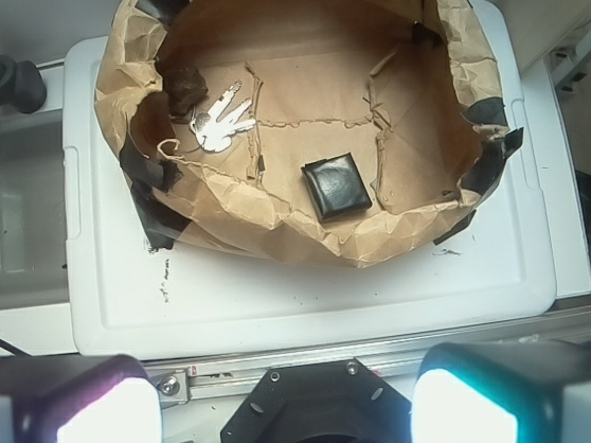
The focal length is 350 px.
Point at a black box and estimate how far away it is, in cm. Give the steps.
Pixel: (335, 187)
Opposite edges: (327, 159), (346, 214)
Size in pixels = sqrt((346 - 327)**2 + (214 - 159)**2) = 58 px
Physical size ~ 4.7 cm
Distance = focal length * physical size / size in pixels = 350 * 4.7 / 58 = 28.4 cm
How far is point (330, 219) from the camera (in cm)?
27.9
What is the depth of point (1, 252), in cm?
31.6
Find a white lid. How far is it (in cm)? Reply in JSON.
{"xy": [303, 296], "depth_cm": 28.9}
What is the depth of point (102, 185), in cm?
30.5
